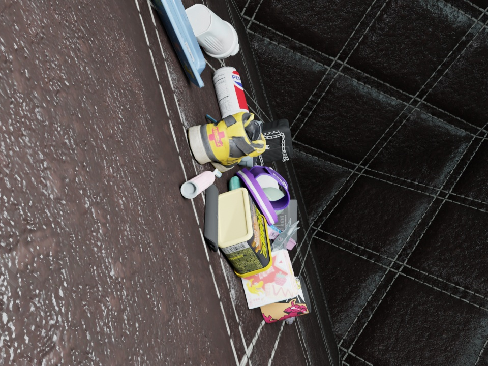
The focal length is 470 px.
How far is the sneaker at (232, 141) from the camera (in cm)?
90.7
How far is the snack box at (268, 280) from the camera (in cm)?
91.7
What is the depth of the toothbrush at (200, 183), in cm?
78.8
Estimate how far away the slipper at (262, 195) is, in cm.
105.0
